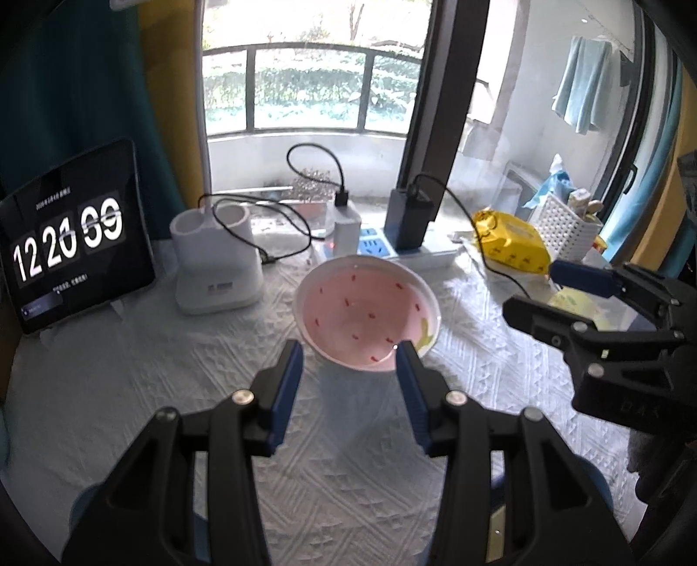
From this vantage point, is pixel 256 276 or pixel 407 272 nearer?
pixel 407 272

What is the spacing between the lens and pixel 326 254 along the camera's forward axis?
0.291 metres

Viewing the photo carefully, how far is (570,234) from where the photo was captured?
1.011 feet

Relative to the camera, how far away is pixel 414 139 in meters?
0.405

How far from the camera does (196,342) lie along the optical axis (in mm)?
222

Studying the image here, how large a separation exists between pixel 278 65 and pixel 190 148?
1574mm

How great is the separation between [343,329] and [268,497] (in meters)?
0.167

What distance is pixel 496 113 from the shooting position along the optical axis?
4.967ft

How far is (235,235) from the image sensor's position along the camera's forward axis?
0.786 ft

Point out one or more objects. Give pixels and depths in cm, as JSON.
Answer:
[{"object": "pink bowl", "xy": [368, 311], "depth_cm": 26.5}, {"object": "worktop", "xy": [153, 379], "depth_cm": 18.4}]

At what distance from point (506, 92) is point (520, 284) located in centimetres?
203.5

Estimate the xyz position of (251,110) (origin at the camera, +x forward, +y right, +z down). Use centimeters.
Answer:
(138.3, -61.1, -109.7)

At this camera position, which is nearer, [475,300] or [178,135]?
[178,135]

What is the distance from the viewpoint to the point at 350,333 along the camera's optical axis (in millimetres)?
251

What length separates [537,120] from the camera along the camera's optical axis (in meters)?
1.507

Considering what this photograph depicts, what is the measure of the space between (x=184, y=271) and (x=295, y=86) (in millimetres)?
1665

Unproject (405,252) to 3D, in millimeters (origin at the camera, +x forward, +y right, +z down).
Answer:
(312, 70, -34)

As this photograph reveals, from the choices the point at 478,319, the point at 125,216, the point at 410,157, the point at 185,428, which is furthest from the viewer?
the point at 410,157
